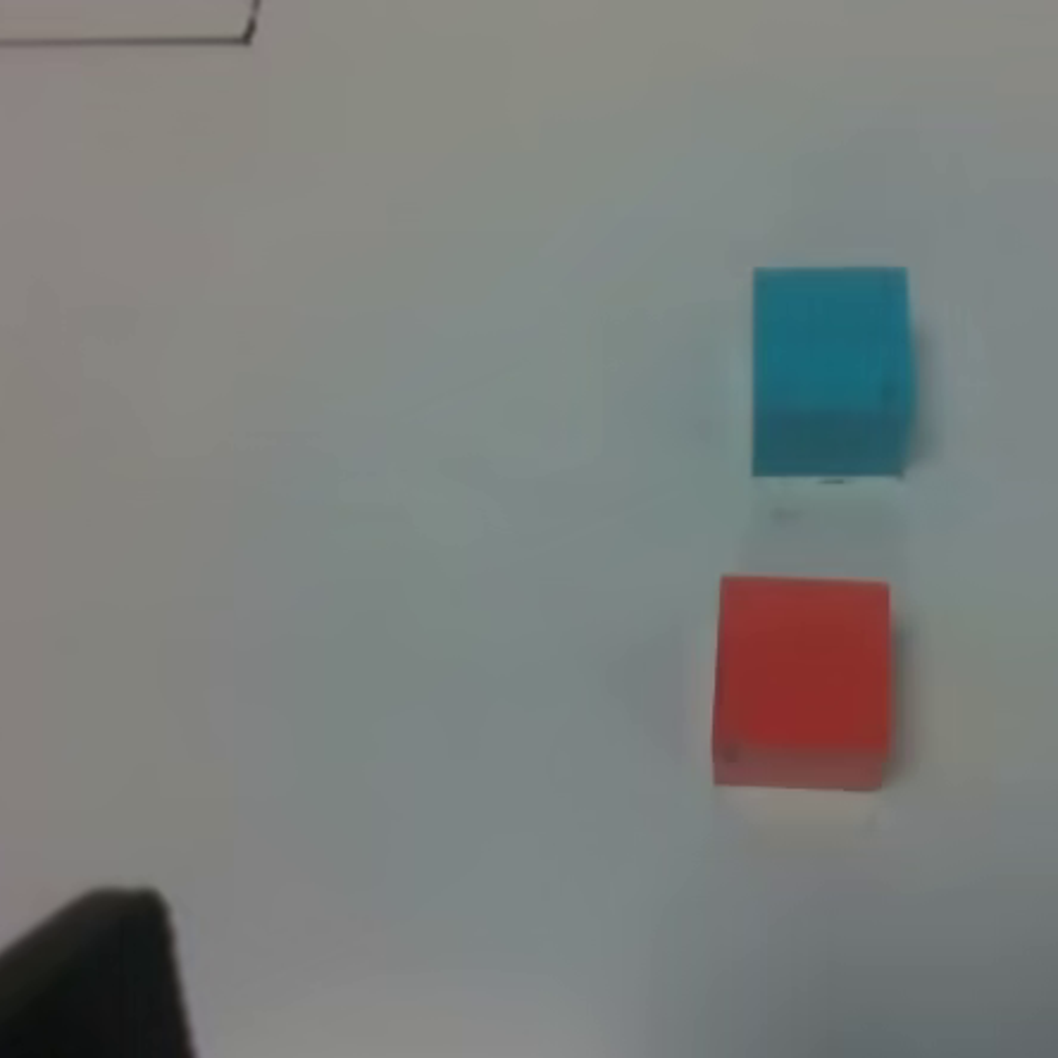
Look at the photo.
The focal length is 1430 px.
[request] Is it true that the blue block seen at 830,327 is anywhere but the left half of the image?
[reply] yes
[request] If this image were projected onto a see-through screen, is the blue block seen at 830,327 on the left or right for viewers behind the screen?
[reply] left
